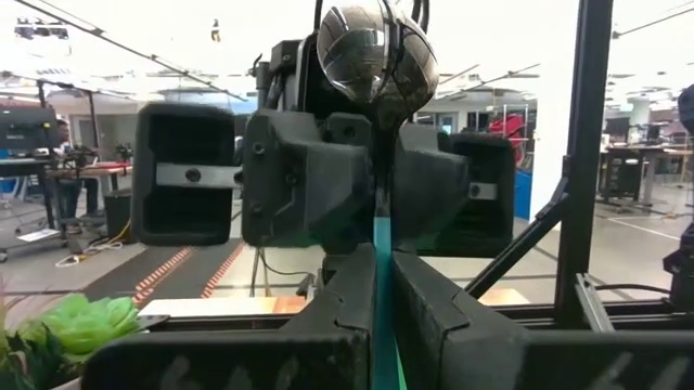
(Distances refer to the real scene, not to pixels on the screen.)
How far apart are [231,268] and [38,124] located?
2519mm

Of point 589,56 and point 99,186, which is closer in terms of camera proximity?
point 589,56

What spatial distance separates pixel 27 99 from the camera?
4391 millimetres

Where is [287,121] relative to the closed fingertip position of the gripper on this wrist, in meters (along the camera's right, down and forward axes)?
(-0.038, -0.053, 0.047)

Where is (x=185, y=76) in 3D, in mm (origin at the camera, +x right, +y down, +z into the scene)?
(-2370, -1764, 5041)

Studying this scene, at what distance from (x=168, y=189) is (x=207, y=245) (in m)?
0.032

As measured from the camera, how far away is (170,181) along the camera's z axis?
0.524 feet

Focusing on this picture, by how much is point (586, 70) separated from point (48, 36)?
19.110 ft

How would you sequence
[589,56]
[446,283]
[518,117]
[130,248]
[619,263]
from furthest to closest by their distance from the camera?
[518,117]
[130,248]
[619,263]
[589,56]
[446,283]

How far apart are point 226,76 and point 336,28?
18.475 ft

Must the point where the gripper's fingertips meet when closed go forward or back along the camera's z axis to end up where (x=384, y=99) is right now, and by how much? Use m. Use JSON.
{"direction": "forward", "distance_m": 0.051}

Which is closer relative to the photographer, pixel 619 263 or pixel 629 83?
pixel 619 263

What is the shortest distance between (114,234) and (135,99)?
2.171m

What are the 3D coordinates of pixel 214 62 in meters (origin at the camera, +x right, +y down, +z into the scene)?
(-1.961, -1.966, 5.042)

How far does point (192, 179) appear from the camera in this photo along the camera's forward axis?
0.164 m

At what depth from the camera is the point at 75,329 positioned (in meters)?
0.314

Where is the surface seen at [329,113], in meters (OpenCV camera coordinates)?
(-0.012, -0.048, 0.200)

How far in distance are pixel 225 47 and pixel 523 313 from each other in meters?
5.287

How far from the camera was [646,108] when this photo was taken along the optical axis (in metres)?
4.492

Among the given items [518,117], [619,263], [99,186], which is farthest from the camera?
[518,117]

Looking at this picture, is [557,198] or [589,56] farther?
[557,198]

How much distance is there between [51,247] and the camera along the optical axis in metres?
3.648

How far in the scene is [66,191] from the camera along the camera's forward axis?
383.9cm

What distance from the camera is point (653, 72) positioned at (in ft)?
13.876

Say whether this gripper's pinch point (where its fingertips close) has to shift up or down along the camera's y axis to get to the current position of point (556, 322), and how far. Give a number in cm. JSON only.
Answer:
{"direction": "down", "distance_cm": 18.8}

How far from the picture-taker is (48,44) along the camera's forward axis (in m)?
4.290

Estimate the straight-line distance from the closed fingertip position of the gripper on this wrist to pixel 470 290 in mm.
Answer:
506
